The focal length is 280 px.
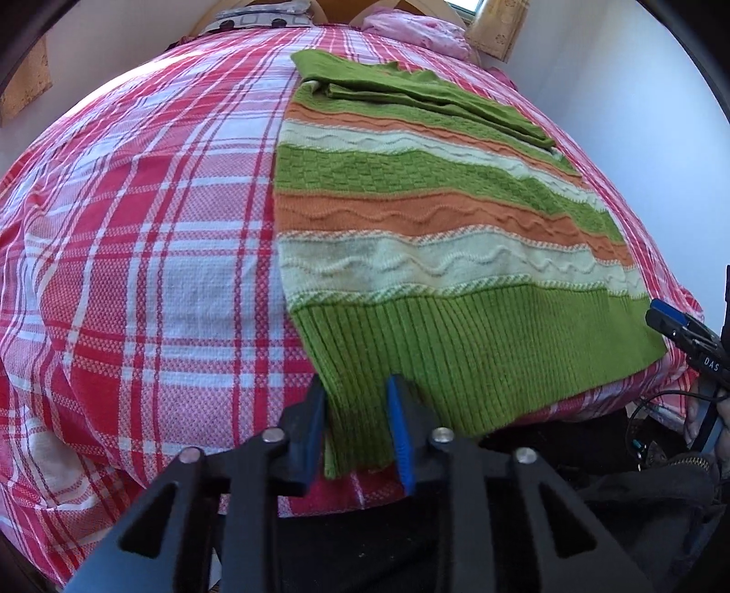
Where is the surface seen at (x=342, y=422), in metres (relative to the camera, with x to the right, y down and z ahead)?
(-0.006, 0.045, 0.107)

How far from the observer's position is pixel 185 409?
0.354 ft

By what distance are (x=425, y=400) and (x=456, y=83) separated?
2.138 feet

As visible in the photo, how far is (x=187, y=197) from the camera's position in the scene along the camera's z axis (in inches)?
5.44

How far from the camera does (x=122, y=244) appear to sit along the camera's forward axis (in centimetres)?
11.7

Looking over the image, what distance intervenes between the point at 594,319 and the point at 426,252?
0.149 m

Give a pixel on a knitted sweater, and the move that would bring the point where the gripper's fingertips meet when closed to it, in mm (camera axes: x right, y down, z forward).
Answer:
[434, 219], offset (46, -90, 25)

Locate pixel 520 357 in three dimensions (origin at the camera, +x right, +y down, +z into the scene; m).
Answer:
(0.089, 0.025, 0.132)

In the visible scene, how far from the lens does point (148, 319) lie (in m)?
0.115

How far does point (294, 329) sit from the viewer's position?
13.0 centimetres

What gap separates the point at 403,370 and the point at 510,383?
0.061 metres

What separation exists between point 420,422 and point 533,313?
109 mm

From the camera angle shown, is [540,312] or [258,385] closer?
[258,385]

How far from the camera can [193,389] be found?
112 millimetres

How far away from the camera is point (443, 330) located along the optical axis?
127mm

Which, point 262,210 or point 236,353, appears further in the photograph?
point 262,210

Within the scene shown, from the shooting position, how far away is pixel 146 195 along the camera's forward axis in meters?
0.133

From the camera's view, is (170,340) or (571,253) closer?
(170,340)
